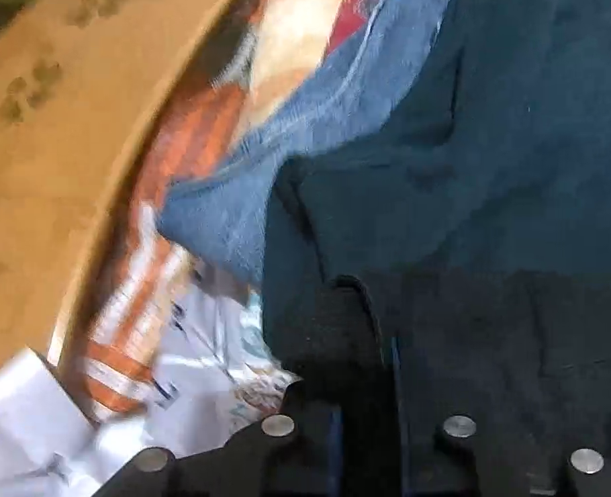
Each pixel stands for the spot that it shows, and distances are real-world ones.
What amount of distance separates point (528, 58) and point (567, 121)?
0.04 metres

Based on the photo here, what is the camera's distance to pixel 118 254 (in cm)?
25.8

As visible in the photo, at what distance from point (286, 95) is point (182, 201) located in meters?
0.10

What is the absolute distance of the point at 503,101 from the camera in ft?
0.54

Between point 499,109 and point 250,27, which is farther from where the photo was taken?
point 250,27

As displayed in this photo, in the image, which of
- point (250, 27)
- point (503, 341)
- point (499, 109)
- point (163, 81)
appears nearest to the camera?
point (503, 341)

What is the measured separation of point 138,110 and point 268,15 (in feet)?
0.44

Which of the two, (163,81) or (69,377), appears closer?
(69,377)

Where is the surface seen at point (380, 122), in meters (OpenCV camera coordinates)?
(0.031, -0.055, 0.171)

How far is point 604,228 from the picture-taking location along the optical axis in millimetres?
152

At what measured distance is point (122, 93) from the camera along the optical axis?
0.904 ft

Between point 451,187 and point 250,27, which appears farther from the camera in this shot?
point 250,27

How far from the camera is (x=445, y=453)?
0.231ft

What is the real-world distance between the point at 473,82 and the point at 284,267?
0.396 feet

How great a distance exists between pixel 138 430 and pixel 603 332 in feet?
0.81

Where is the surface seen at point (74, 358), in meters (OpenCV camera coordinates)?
(-0.140, 0.064, 0.213)

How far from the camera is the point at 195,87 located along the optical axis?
325 millimetres

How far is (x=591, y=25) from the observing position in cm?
18.5

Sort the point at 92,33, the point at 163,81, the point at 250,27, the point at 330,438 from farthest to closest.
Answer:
the point at 250,27
the point at 92,33
the point at 163,81
the point at 330,438

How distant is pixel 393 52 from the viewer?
18.5cm

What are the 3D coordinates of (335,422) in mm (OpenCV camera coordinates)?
(5, 37, 83)

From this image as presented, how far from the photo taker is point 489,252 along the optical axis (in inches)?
5.91

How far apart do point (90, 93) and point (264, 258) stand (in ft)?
0.78
